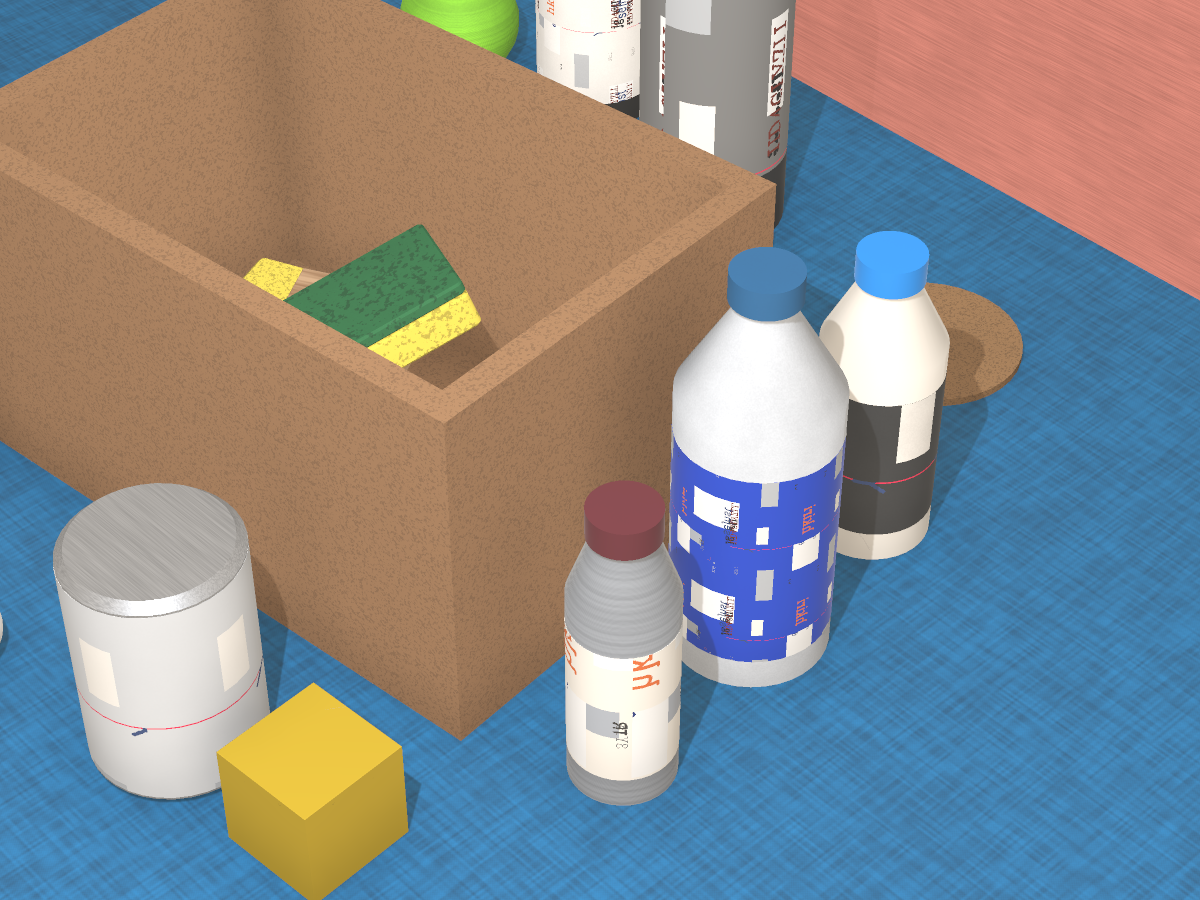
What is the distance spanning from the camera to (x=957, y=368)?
1196mm

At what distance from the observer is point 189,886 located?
3.155 feet

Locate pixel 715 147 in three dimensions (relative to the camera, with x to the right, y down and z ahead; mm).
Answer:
(57, -150, 1235)

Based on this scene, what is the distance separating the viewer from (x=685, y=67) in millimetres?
1209

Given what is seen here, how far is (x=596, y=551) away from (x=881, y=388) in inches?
7.06

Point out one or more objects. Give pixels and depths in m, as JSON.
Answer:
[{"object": "can", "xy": [161, 635], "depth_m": 0.931}, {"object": "cube", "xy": [313, 792], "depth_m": 0.932}]

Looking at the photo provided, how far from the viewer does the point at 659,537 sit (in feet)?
3.011

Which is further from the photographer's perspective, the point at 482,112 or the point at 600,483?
the point at 482,112

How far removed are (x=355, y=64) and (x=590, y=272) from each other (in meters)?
0.151

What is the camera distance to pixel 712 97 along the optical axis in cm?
121.6

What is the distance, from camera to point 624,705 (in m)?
0.955

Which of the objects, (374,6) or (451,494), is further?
(374,6)

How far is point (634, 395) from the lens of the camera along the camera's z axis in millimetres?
1007

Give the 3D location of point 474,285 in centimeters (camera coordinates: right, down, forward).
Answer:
(-5.9, -7.8, 117.4)

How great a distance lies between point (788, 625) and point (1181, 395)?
27.7cm

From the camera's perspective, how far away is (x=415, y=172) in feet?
3.805

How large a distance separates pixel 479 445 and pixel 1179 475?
376 millimetres

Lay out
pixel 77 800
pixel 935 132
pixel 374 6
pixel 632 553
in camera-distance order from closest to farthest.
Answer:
1. pixel 632 553
2. pixel 77 800
3. pixel 374 6
4. pixel 935 132
